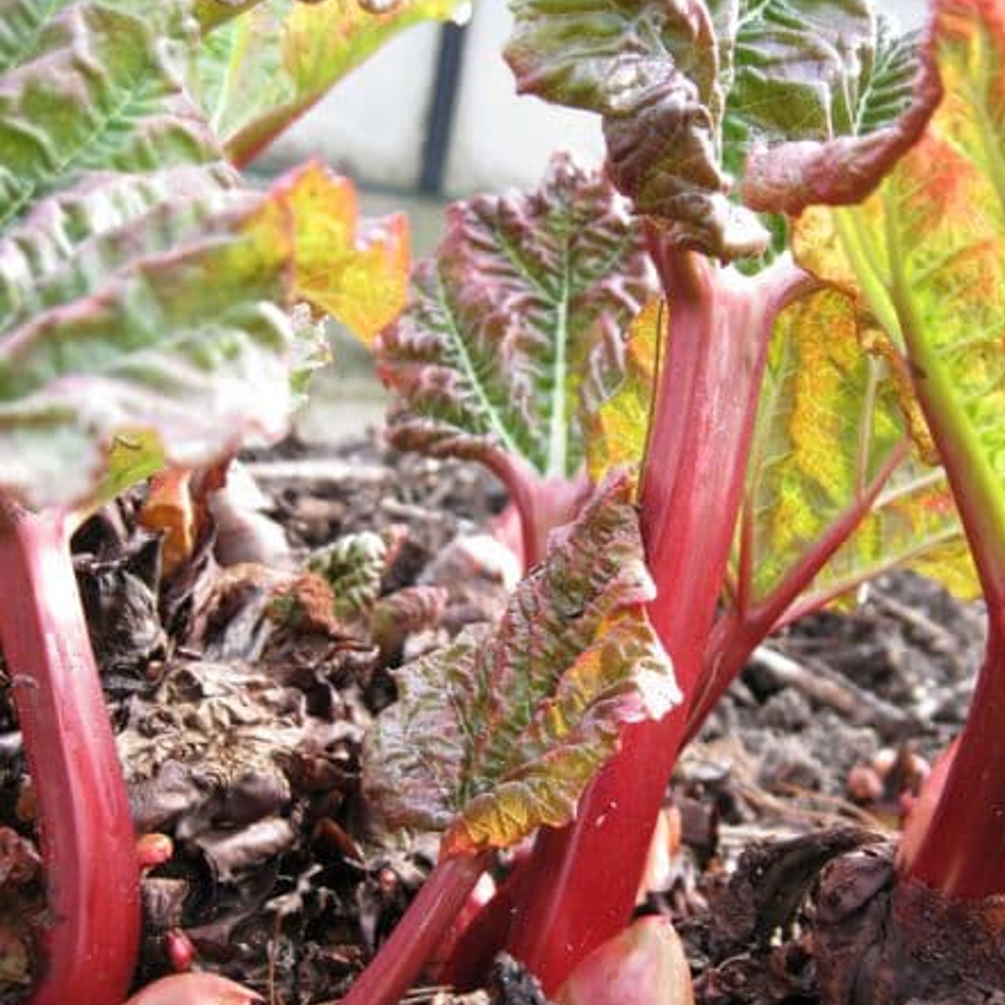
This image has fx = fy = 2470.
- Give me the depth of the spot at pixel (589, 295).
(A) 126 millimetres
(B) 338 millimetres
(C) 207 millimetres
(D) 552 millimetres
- D
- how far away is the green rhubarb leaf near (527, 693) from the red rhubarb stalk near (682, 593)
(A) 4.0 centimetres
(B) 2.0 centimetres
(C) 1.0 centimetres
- A
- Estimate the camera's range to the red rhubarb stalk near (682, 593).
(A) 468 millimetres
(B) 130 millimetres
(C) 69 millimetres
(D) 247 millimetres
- A
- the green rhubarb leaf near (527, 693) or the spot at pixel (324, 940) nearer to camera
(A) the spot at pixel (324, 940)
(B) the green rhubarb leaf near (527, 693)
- B
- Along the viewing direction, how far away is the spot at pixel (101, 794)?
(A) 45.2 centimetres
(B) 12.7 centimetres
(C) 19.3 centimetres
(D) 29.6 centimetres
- A
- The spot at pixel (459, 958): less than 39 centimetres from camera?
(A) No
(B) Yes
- A
